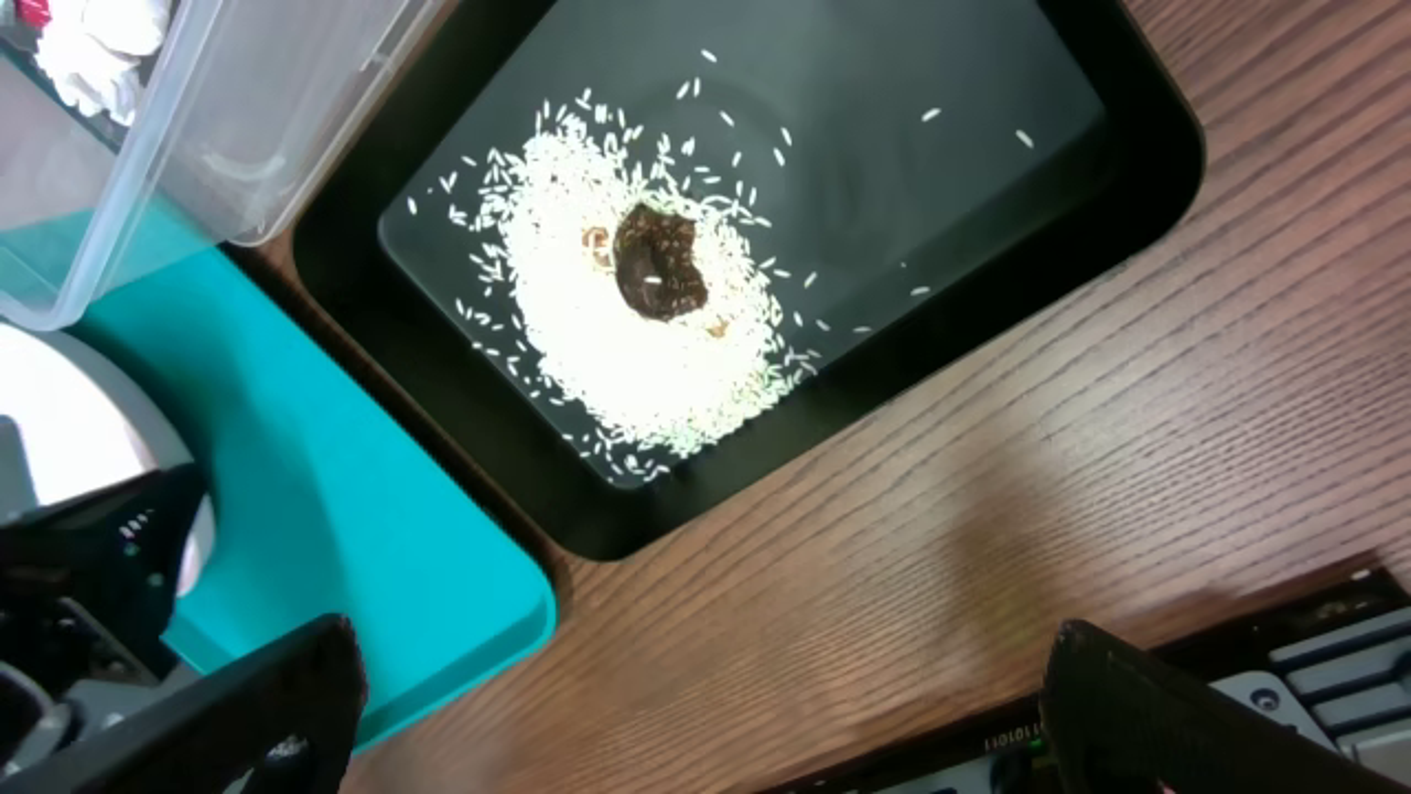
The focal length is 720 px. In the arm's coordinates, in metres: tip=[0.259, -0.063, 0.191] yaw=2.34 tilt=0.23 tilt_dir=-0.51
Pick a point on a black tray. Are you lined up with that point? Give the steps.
Black tray: pixel (1046, 210)
Spot straight below the gripper: (820, 242)
Gap right in the picture ≈ 0.075 m
Gap up in the picture ≈ 0.017 m
Picture right, in the arm's axes = (cos(yaw), sin(yaw)) = (cos(2.34), sin(2.34)) = (-0.696, 0.718)
Picture up, in the arm's axes = (-sin(yaw), cos(yaw)) = (-0.718, -0.696)
Move = gap right · picture right + gap up · picture up = 0.075 · (-0.696, 0.718) + 0.017 · (-0.718, -0.696) = (-0.064, 0.042) m
New position = tip + move = (0.259, -0.063) + (-0.064, 0.042) = (0.195, -0.021) m
Distance to move = √((-0.064)² + 0.042²) = 0.077 m
Lined up (within 0.02 m)? 0.077 ≥ 0.02, so no
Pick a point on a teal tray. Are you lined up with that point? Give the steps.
Teal tray: pixel (356, 537)
Spot straight below the gripper: (820, 242)
Gap right in the picture ≈ -0.247 m
Gap up in the picture ≈ -0.187 m
Picture right, in the arm's axes = (cos(yaw), sin(yaw)) = (cos(2.34), sin(2.34)) = (-0.696, 0.718)
Picture up, in the arm's axes = (-sin(yaw), cos(yaw)) = (-0.718, -0.696)
Move = gap right · picture right + gap up · picture up = -0.247 · (-0.696, 0.718) + (-0.187) · (-0.718, -0.696) = (0.306, -0.047) m
New position = tip + move = (0.259, -0.063) + (0.306, -0.047) = (0.565, -0.110) m
Distance to move = √(0.306² + (-0.047)²) = 0.310 m
Lined up (within 0.02 m)? 0.310 ≥ 0.02, so no
